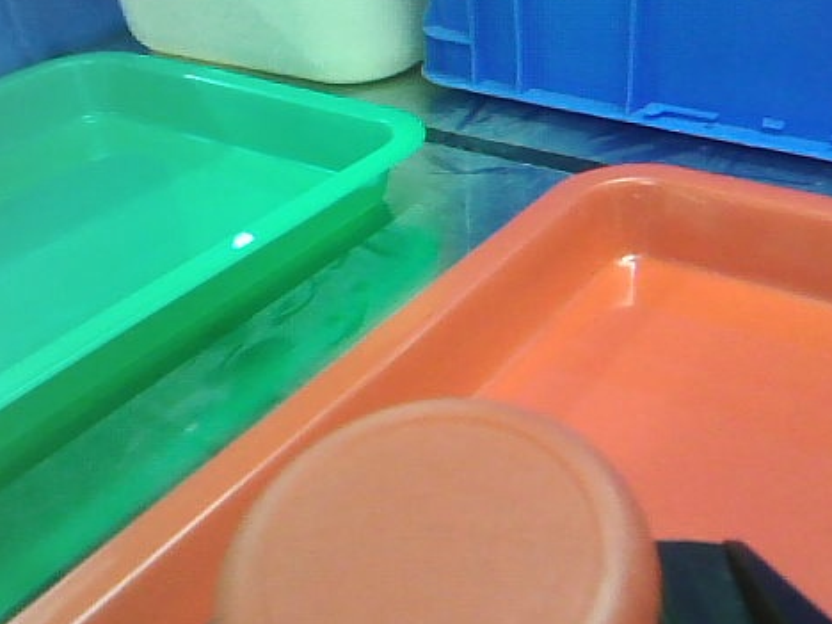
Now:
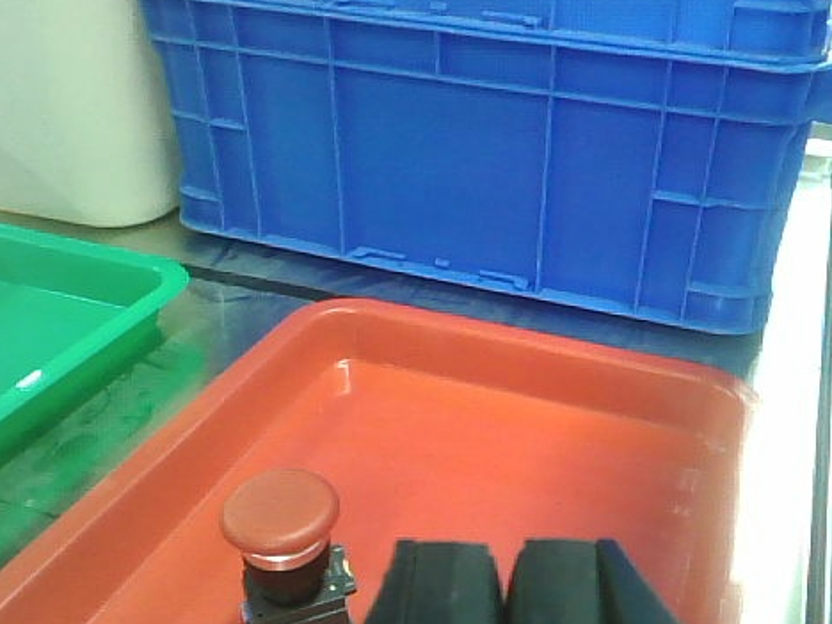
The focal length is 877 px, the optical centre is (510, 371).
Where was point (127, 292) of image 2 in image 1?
[349, 150]
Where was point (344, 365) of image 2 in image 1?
[628, 263]
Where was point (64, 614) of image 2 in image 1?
[196, 619]
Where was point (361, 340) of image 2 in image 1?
[657, 226]
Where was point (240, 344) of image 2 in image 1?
[486, 228]
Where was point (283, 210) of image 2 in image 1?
[552, 53]
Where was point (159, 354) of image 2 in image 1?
[383, 237]
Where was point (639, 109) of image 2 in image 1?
out of view
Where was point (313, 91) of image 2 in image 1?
out of view
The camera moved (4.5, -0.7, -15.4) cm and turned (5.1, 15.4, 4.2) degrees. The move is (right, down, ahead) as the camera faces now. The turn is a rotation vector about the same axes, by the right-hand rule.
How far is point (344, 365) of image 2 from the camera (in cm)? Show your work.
Match in image 1: (628, 263)
Lens distortion: small
Corrected for the turn = (628, 263) rotated by (-5.1, -15.4, -4.2) degrees = (386, 342)
Shift in x = 386 - 344 = 42 px
Pixels from centre = 386 - 510 = -124 px
Depth = (focal length * move right - pixels from centre * move ahead) / shift = (877 * 4.5 - (-124) * (-15.4)) / 42 = (3946.5 - 1909.6) / 42 = 2036.9 / 42 = 48.5 cm
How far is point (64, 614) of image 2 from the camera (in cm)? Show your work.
Match in image 1: (196, 619)
Lens distortion: small
Corrected for the turn = (196, 619) rotated by (-5.1, -15.4, -4.2) degrees = (-96, 788)
Shift in y = 788 - 614 = 174 px
Pixels from centre = 788 - 371 = 417 px
Depth = (focal length * move down - pixels from centre * move ahead) / shift = (877 * (-0.7) - 417 * (-15.4)) / 174 = (-613.9 - (-6421.8)) / 174 = 5807.9 / 174 = 33.4 cm
